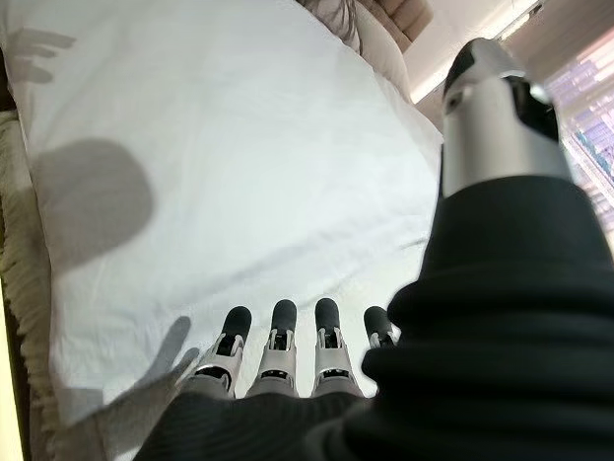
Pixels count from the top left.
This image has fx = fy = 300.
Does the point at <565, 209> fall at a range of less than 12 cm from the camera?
yes
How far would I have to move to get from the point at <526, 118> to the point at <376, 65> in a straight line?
~158.3 cm
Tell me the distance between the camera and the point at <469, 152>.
~6.4 cm
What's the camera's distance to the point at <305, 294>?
~34.1 cm
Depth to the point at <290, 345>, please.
~10.8 cm
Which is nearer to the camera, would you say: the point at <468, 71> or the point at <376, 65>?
the point at <468, 71>
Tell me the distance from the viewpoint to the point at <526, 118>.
~6.2 cm
